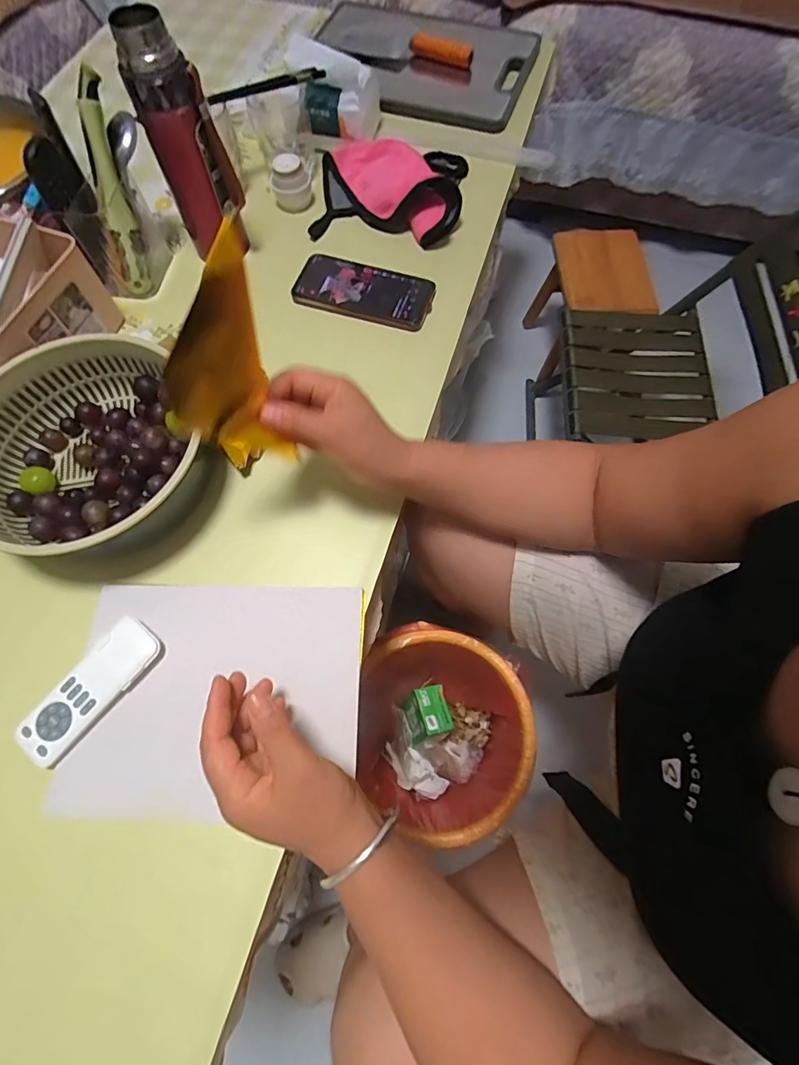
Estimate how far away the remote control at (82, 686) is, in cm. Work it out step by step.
Edges: (149, 629), (25, 755)
Actual size parallel to the image plane: about 15.1 cm
Size in pixels = sqrt((149 - 25)^2 + (755 - 629)^2) = 177 px
Focal length: about 460 px
Distance = focal length * actual size / size in pixels = 460 * 15.1 / 177 = 39.2 cm
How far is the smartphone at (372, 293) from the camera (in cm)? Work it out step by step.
Edges: (297, 276), (431, 309)
Actual size parallel to the image plane: about 16.8 cm
Size in pixels = sqrt((431 - 297)^2 + (309 - 276)^2) = 138 px
Distance = focal length * actual size / size in pixels = 460 * 16.8 / 138 = 56.0 cm
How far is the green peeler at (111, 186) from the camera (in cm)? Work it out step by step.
Edges: (88, 65), (135, 298)
Actual size parallel to the image plane: about 26.3 cm
Size in pixels = sqrt((135 - 88)^2 + (298 - 65)^2) = 238 px
Distance = focal length * actual size / size in pixels = 460 * 26.3 / 238 = 50.8 cm
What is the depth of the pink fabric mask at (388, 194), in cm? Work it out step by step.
Edges: (322, 175), (467, 175)
Actual size parallel to the image plane: about 19.2 cm
Size in pixels = 467 - 322 = 145 px
Distance = focal length * actual size / size in pixels = 460 * 19.2 / 145 = 60.9 cm
